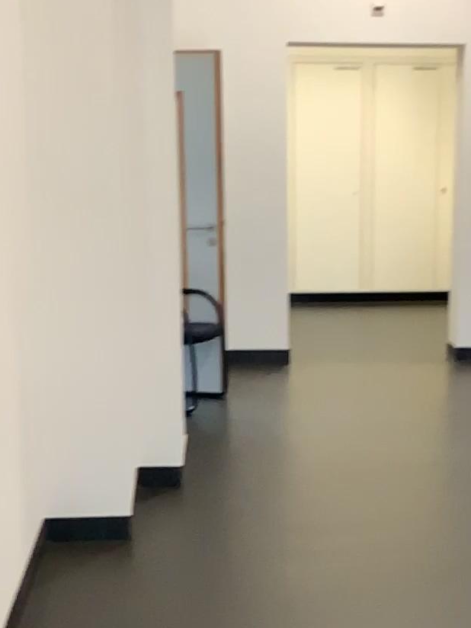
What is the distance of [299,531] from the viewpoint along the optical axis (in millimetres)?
4617

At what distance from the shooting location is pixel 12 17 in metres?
4.21

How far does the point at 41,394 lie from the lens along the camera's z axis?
4372 mm

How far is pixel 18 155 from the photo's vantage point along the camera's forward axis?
4275 millimetres

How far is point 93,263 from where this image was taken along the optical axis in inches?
176
